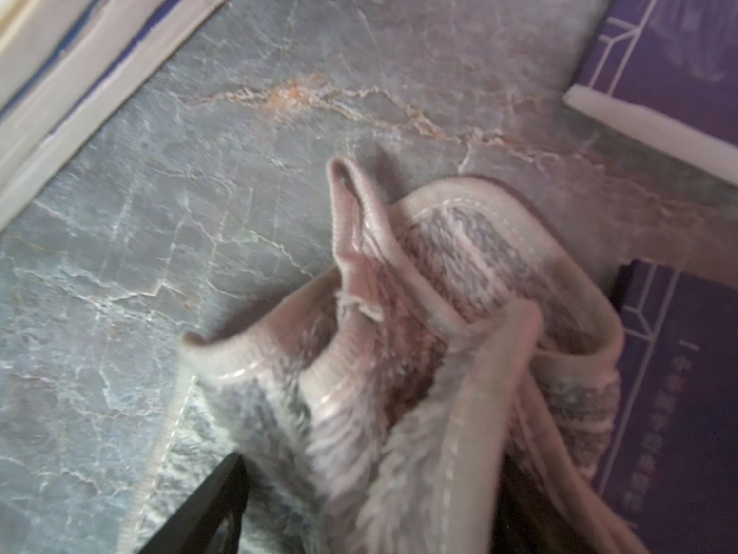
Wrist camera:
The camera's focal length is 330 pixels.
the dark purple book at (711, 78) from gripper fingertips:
0.145 m
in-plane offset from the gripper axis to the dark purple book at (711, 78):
right 0.098 m, up 0.096 m
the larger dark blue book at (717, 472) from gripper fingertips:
0.096 m
